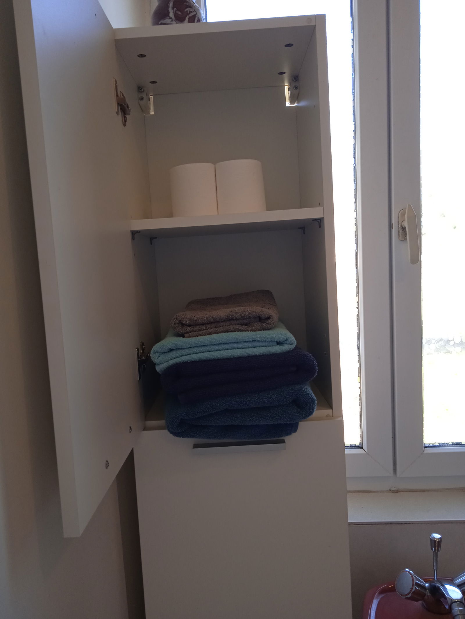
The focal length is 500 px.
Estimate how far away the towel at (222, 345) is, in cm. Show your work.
Endpoints: (150, 357), (290, 332)
Actual size ≈ 25.3 cm
Size in the image = √((290 - 150)² + (357 - 332)²) = 142 px
Depth = focal length × actual size / size in the image = 500 × 25.3 / 142 = 89.1 cm
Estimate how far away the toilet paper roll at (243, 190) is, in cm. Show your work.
Endpoints: (240, 159), (240, 213)
Actual size ≈ 9.9 cm
Size in the image = 213 - 159 = 54 px
Depth = focal length × actual size / size in the image = 500 × 9.9 / 54 = 91.7 cm
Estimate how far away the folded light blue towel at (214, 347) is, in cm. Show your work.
Endpoints: (151, 358), (291, 334)
Actual size ≈ 25.4 cm
Size in the image = √((291 - 151)² + (358 - 334)²) = 142 px
Depth = focal length × actual size / size in the image = 500 × 25.4 / 142 = 89.4 cm
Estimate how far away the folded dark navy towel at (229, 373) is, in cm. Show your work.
Endpoints: (162, 386), (317, 366)
Actual size ≈ 28.1 cm
Size in the image = √((317 - 162)² + (386 - 366)²) = 156 px
Depth = focal length × actual size / size in the image = 500 × 28.1 / 156 = 90.1 cm
